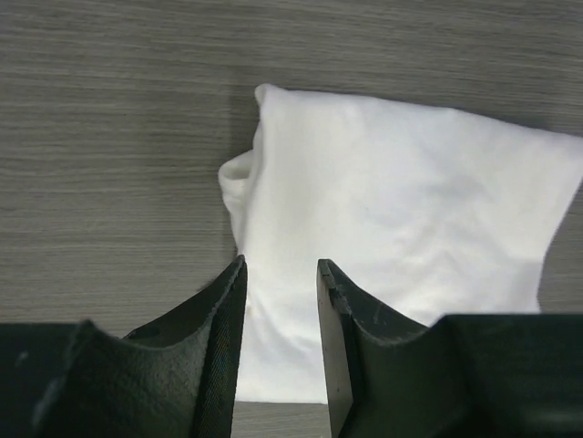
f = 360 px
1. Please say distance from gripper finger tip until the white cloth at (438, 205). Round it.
13 centimetres.
